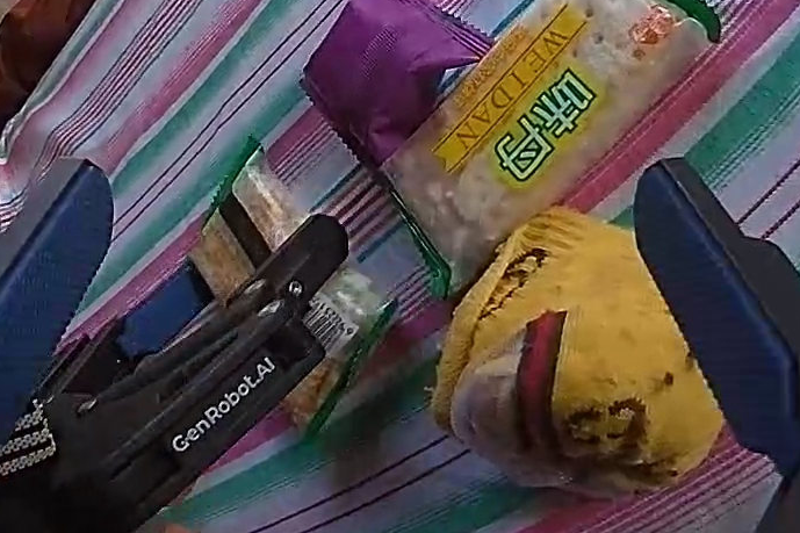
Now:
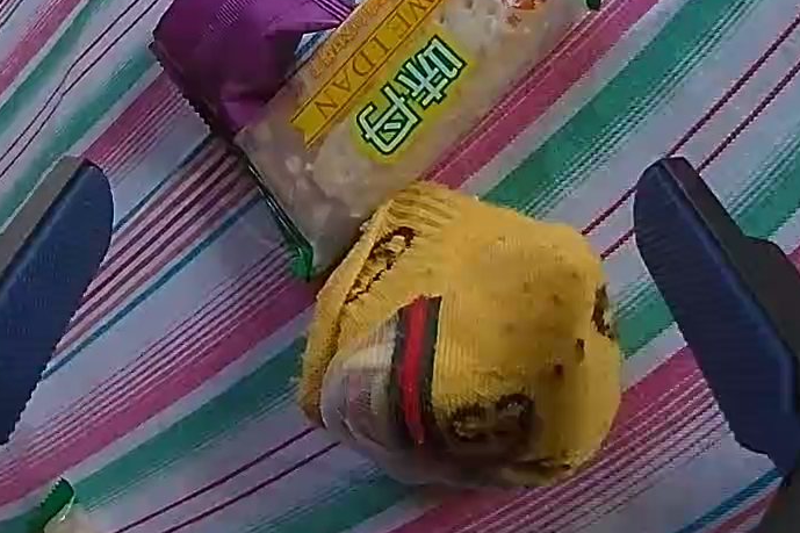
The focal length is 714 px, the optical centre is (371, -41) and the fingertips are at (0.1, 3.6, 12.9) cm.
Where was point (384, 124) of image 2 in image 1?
[520, 153]
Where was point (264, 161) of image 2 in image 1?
[407, 189]
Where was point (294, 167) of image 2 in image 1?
[435, 194]
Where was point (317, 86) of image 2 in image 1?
[458, 118]
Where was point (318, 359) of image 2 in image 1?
[451, 370]
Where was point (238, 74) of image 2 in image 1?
[384, 108]
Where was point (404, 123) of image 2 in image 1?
[539, 152]
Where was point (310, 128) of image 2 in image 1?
[451, 157]
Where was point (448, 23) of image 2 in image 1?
[580, 58]
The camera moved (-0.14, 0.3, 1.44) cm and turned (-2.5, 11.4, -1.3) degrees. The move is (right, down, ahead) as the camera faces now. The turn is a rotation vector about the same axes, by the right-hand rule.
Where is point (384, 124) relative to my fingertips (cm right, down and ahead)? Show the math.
In image 1: (520, 153)
Lens distortion: too large to triangulate
Depth by eye ≈ 17.3 cm
Right of the camera = (x - centre x) * depth / focal length = (384 - 371) * 17.3 / 714 = 0.3 cm
Down from the camera = (y - centre y) * depth / focal length = (124 - (-41)) * 17.3 / 714 = 4.0 cm
From the fingertips = (right, down, depth) - fingertips = (0.3, 4.0, 17.3) - (0.1, 3.6, 12.9) = (0.2, 0.4, 4.4) cm
Between the fingers? no
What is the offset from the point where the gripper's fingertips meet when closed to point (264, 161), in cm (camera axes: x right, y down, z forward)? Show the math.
In image 1: (407, 189)
Lens distortion: small
Corrected for the turn = (407, 189) rotated by (2.5, -11.4, 1.3) degrees = (260, 156)
Disparity in y = 156 - 161 = -5 px, too small to triangulate
Depth by eye ≈ 19.0 cm
Right of the camera ≈ -3.0 cm
Down from the camera ≈ 5.6 cm
From the fingertips = (right, down, depth) - fingertips = (-3.0, 5.6, 19.0) - (0.1, 3.6, 12.9) = (-3.1, 2.0, 6.1) cm
Between the fingers? no
